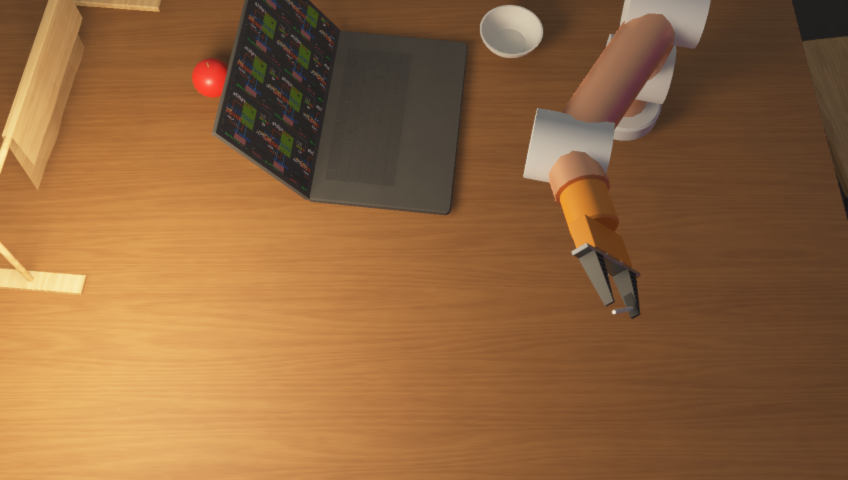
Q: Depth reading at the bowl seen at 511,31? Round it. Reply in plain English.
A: Depth: 1.6 m.
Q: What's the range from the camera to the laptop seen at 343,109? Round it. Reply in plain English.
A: Close to 1.5 m.
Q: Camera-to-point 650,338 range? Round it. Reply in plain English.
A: Maybe 1.3 m.
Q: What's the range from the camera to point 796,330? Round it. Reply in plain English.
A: Roughly 1.4 m from the viewpoint.
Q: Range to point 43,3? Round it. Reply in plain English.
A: About 1.6 m.
